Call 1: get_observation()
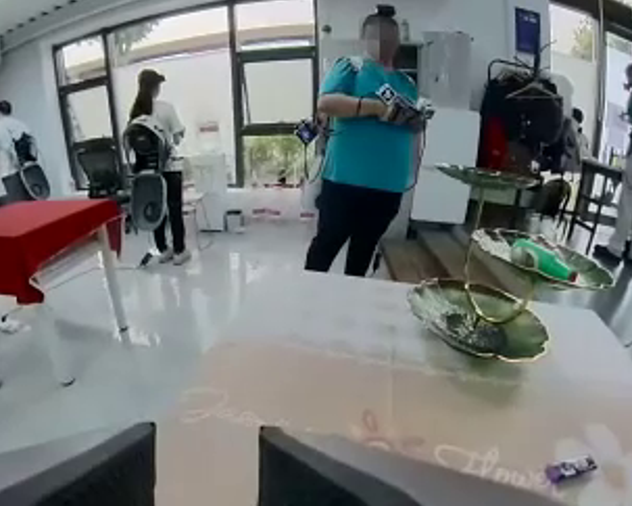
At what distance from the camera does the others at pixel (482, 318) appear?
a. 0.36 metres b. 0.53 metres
b. 0.53 metres
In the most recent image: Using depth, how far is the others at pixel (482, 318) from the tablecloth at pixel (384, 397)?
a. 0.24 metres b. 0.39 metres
a. 0.24 metres
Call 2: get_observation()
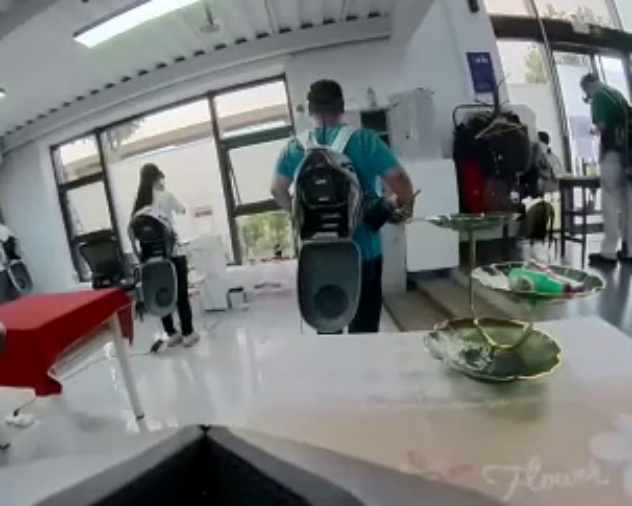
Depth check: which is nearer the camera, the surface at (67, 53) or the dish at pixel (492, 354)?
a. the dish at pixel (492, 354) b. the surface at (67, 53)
a. the dish at pixel (492, 354)
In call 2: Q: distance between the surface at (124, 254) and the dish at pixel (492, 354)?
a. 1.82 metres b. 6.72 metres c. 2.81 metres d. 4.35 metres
d. 4.35 metres
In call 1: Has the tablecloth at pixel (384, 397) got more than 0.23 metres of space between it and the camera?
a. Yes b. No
a. Yes
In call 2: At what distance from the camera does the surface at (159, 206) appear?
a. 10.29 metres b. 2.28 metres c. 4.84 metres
b. 2.28 metres
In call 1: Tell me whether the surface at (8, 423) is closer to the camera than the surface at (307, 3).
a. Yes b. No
a. Yes
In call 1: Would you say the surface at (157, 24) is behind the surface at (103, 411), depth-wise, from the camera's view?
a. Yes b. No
a. Yes
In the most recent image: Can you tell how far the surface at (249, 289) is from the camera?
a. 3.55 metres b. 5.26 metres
a. 3.55 metres
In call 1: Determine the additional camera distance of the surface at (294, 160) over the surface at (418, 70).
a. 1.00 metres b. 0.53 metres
a. 1.00 metres
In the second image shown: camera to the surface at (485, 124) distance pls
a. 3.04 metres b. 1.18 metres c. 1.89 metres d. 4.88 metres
a. 3.04 metres
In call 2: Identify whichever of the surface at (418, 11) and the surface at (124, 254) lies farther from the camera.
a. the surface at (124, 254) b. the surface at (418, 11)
a. the surface at (124, 254)
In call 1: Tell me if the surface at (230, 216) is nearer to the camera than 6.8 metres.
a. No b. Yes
b. Yes
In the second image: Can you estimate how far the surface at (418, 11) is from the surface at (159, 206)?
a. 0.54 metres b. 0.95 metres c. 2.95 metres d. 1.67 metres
c. 2.95 metres
